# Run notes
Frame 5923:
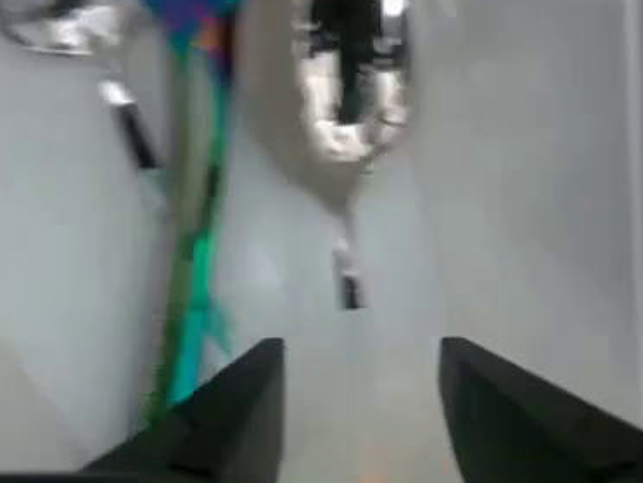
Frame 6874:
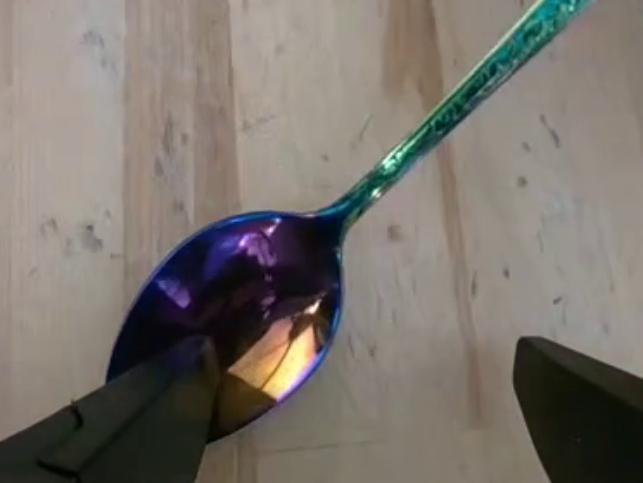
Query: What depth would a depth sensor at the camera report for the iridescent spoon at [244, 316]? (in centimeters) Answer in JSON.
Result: {"result_cm": 10.4}
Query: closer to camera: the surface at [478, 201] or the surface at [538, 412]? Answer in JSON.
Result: {"result": "surface at [538, 412]"}
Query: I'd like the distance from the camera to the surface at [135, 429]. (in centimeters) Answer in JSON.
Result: {"result_cm": 7.0}
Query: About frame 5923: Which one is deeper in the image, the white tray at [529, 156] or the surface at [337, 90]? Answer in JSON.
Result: {"result": "white tray at [529, 156]"}
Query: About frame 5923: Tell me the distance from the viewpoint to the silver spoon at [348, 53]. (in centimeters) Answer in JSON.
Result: {"result_cm": 13.3}
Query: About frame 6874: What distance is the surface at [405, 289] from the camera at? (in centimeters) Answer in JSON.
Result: {"result_cm": 12.3}
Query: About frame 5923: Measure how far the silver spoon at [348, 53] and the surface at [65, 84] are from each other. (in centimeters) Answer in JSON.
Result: {"result_cm": 6.8}
